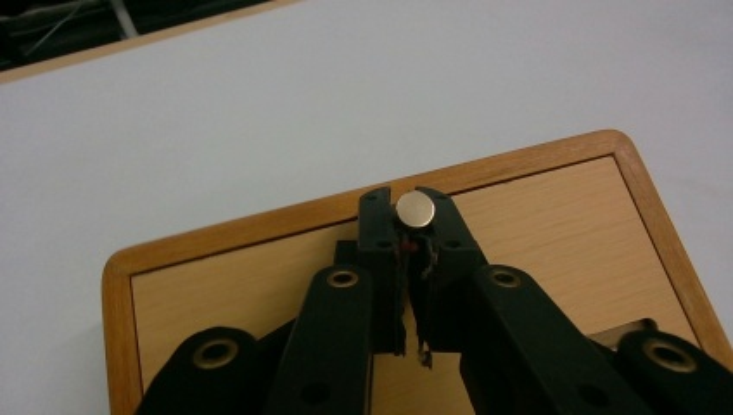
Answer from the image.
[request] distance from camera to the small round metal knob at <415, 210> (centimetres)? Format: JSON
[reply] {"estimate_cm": 8.8}
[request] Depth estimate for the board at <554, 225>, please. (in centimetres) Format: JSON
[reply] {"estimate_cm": 11.4}
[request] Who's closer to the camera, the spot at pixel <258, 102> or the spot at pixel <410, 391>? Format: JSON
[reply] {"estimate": "spot at pixel <410, 391>"}
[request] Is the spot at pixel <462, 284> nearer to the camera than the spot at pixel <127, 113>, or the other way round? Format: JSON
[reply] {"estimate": "spot at pixel <462, 284>"}
